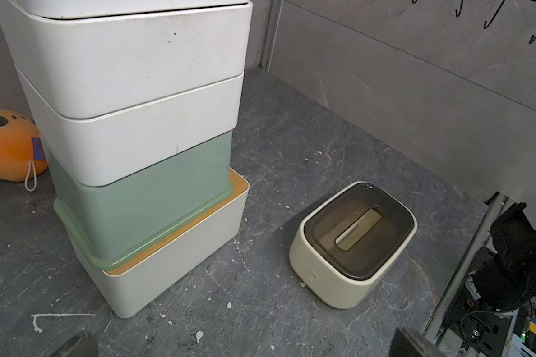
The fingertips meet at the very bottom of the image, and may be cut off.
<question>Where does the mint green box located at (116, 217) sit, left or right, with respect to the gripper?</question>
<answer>Left.</answer>
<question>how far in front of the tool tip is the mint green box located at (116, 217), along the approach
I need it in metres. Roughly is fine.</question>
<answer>0.17 metres.</answer>
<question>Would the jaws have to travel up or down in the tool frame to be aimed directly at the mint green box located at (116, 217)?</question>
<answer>Down.</answer>
